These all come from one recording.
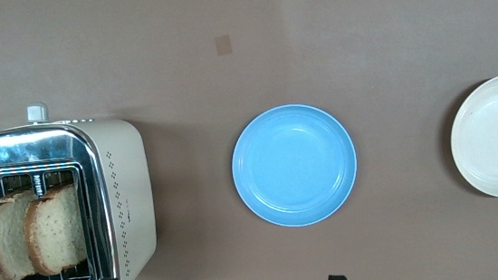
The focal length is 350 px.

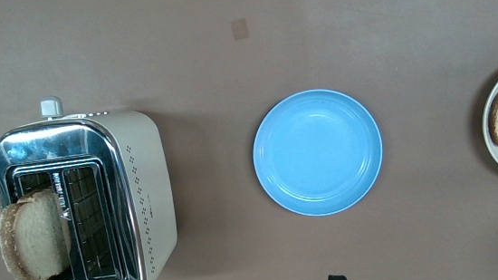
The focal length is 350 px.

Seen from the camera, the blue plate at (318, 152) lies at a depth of 557 millimetres.
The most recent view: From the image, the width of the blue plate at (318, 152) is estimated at 202 millimetres.
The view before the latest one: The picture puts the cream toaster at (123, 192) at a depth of 469 millimetres.
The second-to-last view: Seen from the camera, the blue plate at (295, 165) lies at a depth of 579 millimetres.
